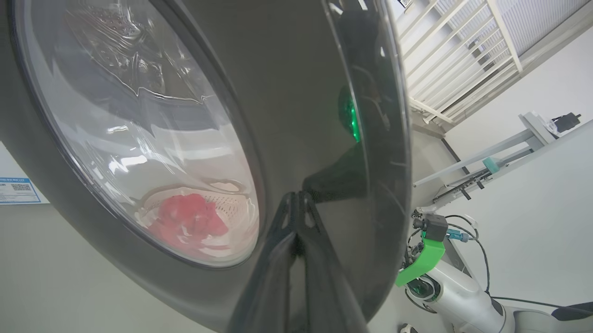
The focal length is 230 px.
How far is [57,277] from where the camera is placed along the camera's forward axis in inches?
18.58

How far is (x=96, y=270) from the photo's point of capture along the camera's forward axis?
1.704ft

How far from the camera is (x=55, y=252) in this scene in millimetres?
497

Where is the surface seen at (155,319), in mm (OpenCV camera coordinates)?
(-333, 379, 520)

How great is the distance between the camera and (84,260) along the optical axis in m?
0.52

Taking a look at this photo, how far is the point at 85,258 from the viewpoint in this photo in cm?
52.2

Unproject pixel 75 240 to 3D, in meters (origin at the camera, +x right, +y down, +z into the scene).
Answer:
(-0.543, 0.195, 0.530)

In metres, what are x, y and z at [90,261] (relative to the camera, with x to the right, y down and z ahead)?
(-0.498, 0.243, 0.524)

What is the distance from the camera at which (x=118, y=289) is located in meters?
0.52

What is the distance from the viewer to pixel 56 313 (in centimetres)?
43.5

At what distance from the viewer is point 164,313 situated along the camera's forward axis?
0.53 meters

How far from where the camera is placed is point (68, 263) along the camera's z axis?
499 millimetres
